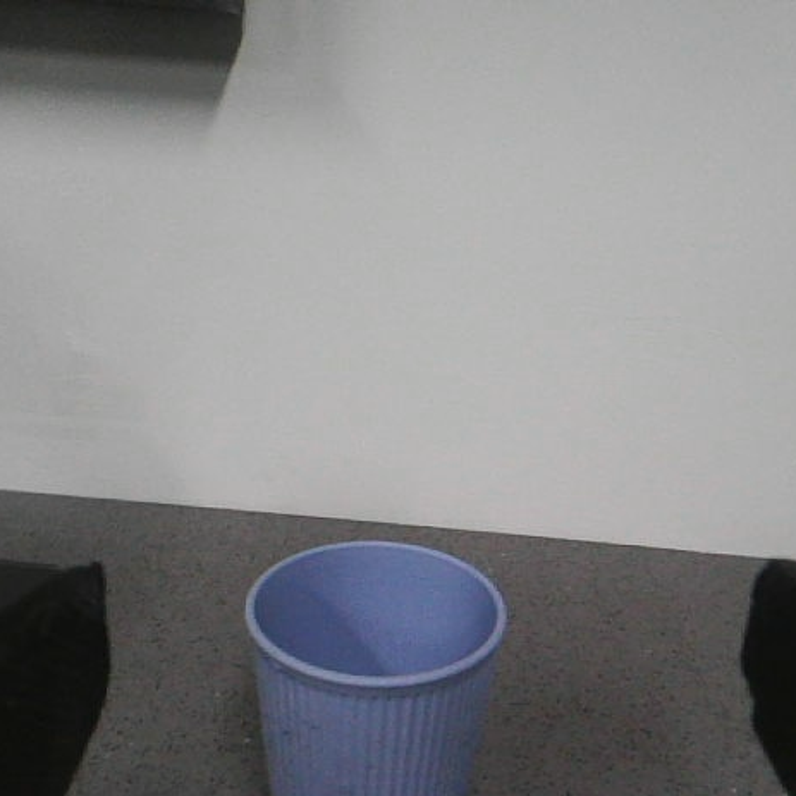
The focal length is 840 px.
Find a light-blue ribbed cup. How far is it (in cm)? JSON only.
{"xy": [377, 635], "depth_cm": 30.5}
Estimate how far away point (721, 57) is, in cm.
46.6
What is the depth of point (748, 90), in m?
0.47
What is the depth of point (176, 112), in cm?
50.5
